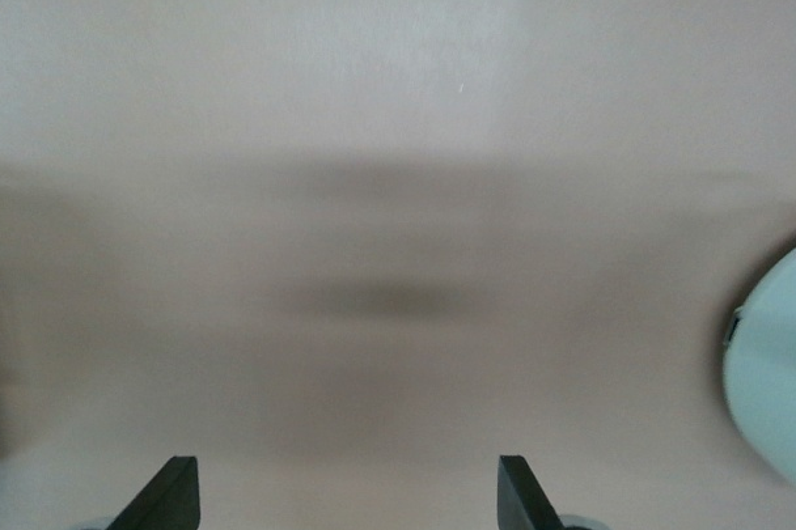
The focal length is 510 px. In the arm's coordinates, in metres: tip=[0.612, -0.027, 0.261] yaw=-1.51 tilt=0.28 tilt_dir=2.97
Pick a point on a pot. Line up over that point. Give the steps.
Pot: pixel (770, 369)
Spot straight below the gripper: (389, 236)
Gap right in the image ≈ 0.274 m
Gap up in the image ≈ -0.079 m
Image right, in the arm's axes = (cos(yaw), sin(yaw)) = (cos(-1.51), sin(-1.51)) = (0.061, -0.998)
Image up, in the arm's axes = (-sin(yaw), cos(yaw)) = (0.998, 0.061)
Move = gap right × image right + gap up × image up = 0.274 × (0.061, -0.998) + (-0.079) × (0.998, 0.061) = (-0.062, -0.278) m
Goal = tip + move = (0.612, -0.027) + (-0.062, -0.278) = (0.550, -0.305) m
Distance to move = √((-0.062)² + (-0.278)²) = 0.285 m
Lined up to begin with (within 0.02 m)? 0.285 ≥ 0.02, so no
